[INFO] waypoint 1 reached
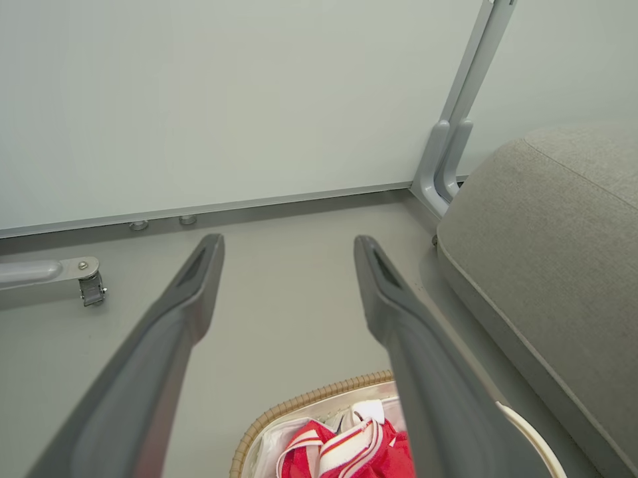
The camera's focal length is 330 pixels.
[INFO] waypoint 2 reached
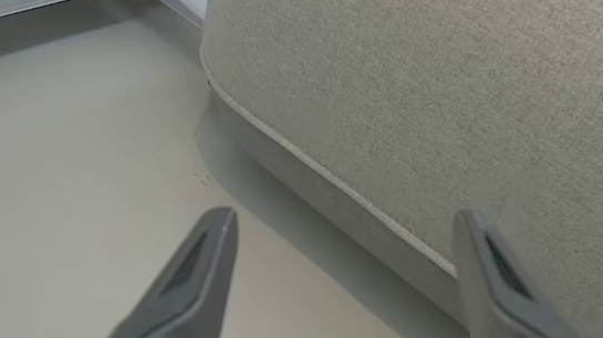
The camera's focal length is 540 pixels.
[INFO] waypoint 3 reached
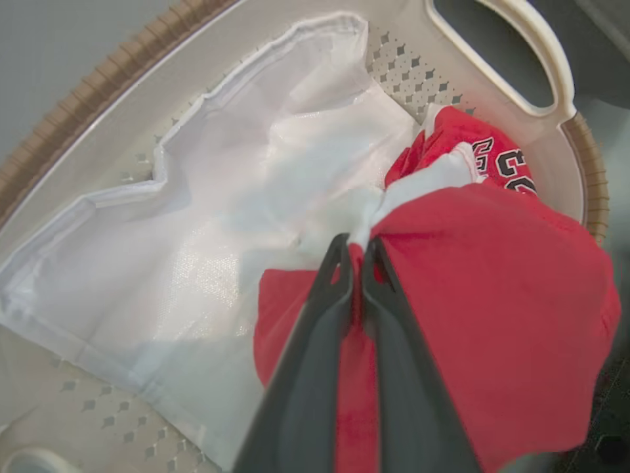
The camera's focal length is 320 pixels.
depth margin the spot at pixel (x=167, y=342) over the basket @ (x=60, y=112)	3.4 in
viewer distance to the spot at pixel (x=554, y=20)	10.1 in
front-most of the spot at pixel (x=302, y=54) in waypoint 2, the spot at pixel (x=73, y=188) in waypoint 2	The spot at pixel (x=302, y=54) in waypoint 2
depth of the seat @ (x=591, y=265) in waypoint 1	16.1 in
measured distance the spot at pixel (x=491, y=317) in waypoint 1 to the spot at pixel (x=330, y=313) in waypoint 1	10.6 in
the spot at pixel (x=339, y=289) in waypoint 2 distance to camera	20.2 in
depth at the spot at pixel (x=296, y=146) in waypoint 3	10.6 in
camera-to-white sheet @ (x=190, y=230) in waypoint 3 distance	9.6 in
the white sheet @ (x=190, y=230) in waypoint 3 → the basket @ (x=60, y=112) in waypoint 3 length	4.4 in
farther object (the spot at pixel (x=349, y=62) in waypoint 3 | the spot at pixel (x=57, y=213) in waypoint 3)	The spot at pixel (x=349, y=62) in waypoint 3
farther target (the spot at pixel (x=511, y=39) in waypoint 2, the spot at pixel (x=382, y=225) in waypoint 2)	The spot at pixel (x=382, y=225) in waypoint 2
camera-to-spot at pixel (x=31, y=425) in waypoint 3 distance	5.6 in
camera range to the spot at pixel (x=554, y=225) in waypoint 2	13.0 in
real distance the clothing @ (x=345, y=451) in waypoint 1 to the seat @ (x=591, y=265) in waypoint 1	14.1 in
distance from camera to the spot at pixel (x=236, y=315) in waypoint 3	9.5 in
